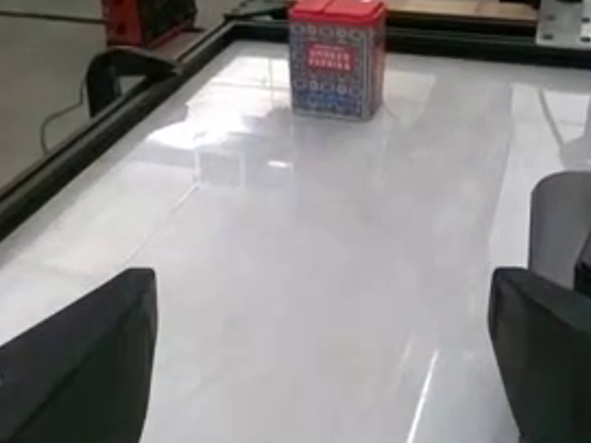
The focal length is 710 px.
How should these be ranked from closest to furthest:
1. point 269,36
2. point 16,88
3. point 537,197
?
point 537,197
point 269,36
point 16,88

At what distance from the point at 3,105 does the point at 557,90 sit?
2.405 m

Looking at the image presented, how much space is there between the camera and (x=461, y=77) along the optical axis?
1.951 feet

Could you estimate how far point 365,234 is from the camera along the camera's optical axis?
0.415 meters

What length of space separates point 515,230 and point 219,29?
37.9 cm

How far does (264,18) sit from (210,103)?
17.0 centimetres

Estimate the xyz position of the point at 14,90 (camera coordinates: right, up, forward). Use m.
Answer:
(-1.098, 0.511, 2.675)

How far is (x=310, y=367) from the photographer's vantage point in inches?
13.06

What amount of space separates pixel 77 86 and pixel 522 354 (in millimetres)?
2799

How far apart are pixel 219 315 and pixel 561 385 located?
11.13 inches

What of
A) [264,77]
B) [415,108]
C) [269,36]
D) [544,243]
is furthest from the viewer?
[269,36]

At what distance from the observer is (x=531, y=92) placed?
0.565 meters

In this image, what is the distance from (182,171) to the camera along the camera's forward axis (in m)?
0.481

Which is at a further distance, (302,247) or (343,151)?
(343,151)

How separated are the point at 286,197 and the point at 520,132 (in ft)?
0.607

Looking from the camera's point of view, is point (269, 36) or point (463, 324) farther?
point (269, 36)

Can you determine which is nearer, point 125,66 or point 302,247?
point 302,247

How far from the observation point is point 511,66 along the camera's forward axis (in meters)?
0.608

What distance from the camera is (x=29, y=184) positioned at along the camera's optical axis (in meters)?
0.448

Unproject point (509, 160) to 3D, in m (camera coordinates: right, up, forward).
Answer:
(0.142, 0.042, 0.479)

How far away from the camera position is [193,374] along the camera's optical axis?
1.080 feet

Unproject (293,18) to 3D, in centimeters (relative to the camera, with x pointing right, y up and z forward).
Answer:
(-0.2, 14.9, 51.1)

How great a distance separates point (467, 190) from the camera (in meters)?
0.449
